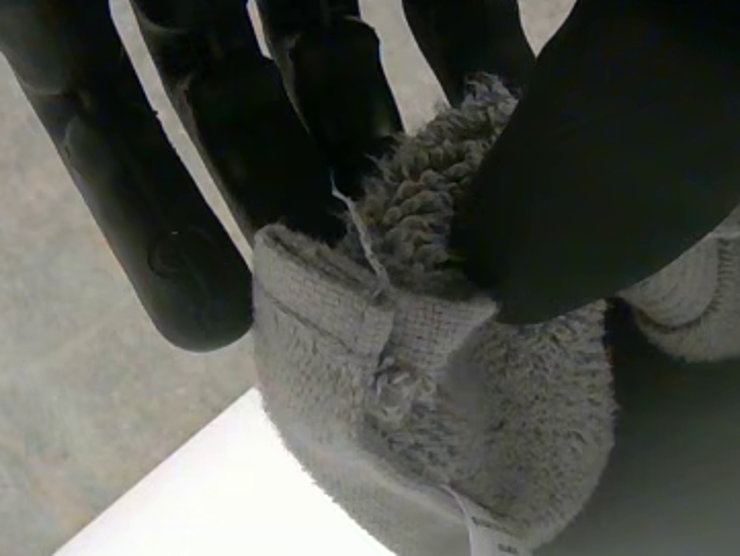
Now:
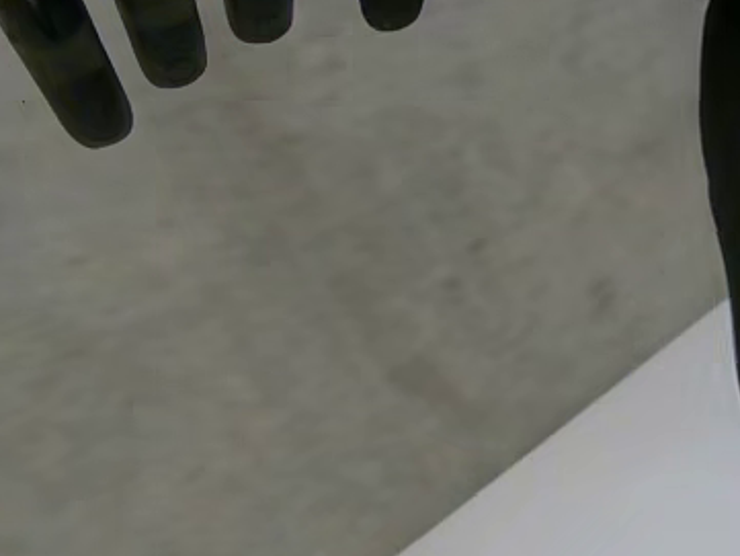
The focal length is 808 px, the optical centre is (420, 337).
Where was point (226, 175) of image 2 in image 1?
out of view
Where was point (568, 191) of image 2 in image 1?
out of view
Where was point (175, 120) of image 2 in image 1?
out of view
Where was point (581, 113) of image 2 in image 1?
out of view
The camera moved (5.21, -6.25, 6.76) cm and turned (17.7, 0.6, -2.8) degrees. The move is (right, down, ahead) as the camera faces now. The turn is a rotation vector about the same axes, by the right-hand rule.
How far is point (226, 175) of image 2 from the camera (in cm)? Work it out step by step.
In image 1: out of view, so can't triangulate
Depth by eye ~ 61.4 cm
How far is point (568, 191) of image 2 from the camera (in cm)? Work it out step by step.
In image 1: out of view, so can't triangulate
Depth by eye ~ 70.1 cm
